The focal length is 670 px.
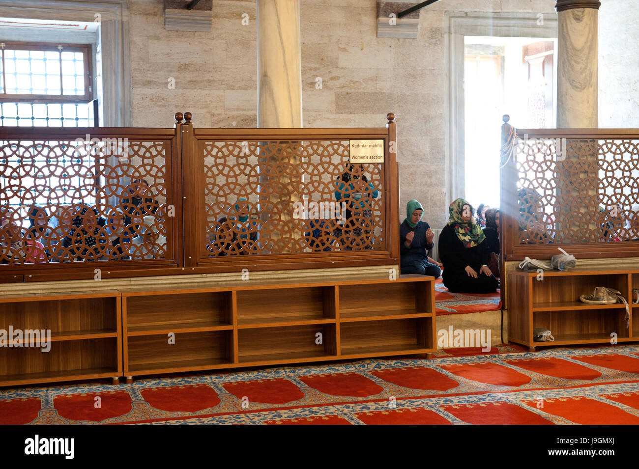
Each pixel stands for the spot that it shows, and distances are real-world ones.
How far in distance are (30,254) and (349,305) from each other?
2256 millimetres

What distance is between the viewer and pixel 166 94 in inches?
304

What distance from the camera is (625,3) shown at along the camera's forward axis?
28.2 feet

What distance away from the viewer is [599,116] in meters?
9.29

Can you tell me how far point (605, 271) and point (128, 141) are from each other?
368cm

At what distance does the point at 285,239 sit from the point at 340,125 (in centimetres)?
369

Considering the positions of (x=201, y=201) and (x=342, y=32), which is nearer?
(x=201, y=201)

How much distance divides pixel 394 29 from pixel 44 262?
572 cm

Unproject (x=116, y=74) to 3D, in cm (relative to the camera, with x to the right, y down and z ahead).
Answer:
(-232, -182, 762)

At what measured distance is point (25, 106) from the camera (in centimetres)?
771

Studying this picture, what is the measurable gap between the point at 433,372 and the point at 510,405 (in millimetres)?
869

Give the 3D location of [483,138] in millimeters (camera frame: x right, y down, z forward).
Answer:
(2374, -1384, 9648)

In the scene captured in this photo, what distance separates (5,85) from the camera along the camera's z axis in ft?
24.9

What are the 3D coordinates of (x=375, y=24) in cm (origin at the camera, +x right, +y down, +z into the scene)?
(72, -268, 853)

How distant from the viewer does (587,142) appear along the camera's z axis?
5426mm

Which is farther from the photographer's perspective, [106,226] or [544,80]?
[544,80]

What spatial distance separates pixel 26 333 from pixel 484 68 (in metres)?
7.55

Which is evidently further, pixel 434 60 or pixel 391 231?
pixel 434 60

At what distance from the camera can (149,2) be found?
7.68 m

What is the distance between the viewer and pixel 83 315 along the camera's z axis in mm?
4492

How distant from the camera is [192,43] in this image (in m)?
7.83
